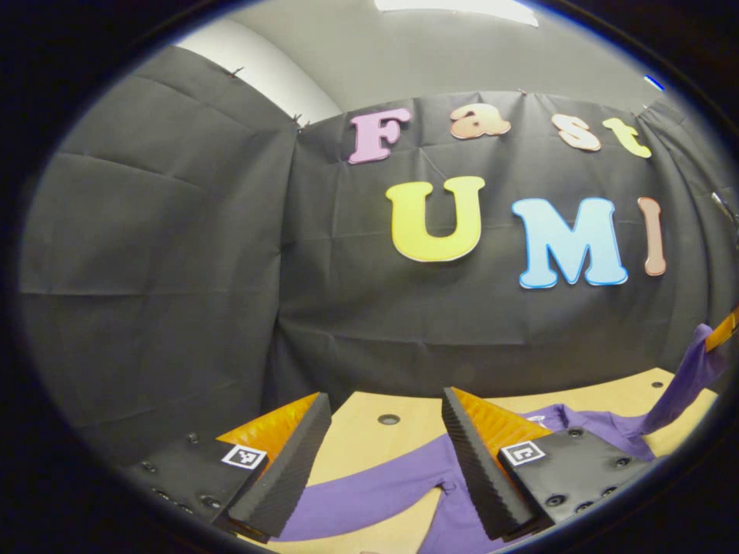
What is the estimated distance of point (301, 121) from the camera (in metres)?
1.395

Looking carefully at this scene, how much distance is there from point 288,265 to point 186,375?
0.677m

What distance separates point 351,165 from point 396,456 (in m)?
1.220

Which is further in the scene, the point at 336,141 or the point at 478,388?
the point at 336,141

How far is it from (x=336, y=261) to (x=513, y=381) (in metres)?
0.805

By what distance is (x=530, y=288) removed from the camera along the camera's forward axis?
64.2 centimetres

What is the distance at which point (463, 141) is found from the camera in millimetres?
845

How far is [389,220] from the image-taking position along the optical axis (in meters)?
0.894

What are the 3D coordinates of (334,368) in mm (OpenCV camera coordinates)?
(-136, 390, 866)

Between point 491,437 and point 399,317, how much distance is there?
73.1 cm

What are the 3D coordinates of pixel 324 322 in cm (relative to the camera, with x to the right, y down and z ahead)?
(-17.4, 19.9, 91.8)

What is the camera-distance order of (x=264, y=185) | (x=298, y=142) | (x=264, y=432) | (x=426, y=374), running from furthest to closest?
(x=298, y=142)
(x=264, y=185)
(x=426, y=374)
(x=264, y=432)

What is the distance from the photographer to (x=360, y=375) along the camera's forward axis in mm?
816

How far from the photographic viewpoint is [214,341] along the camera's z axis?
0.724 m

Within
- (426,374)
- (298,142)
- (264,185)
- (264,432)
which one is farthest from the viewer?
(298,142)

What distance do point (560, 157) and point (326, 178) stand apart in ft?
3.478

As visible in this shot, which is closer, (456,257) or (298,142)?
(456,257)

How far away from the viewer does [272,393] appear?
0.933 metres

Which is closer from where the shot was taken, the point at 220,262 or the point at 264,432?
the point at 264,432

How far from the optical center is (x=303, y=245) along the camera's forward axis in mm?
1041

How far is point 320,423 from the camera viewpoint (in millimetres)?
115

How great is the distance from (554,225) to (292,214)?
1107mm

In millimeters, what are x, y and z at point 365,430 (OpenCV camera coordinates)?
(-16, 420, 488)
